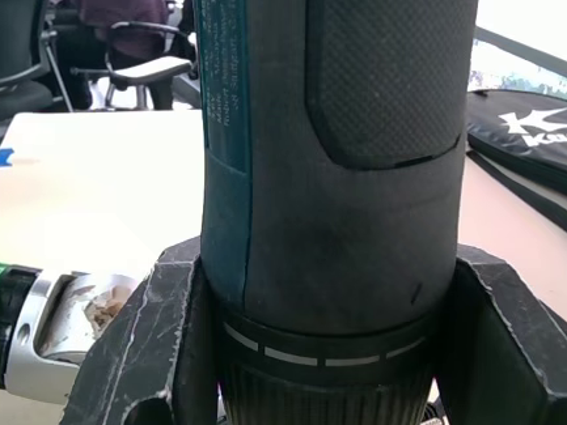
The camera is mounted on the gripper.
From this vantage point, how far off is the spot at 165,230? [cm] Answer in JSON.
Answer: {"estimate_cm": 44.6}
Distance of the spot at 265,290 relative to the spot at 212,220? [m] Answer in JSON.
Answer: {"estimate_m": 0.012}
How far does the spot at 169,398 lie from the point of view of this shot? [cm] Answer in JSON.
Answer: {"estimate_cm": 5.8}
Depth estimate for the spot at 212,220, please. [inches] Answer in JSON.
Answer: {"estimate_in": 2.8}
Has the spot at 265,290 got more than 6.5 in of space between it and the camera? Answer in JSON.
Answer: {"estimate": false}
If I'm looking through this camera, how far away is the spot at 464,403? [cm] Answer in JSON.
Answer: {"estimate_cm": 7.6}
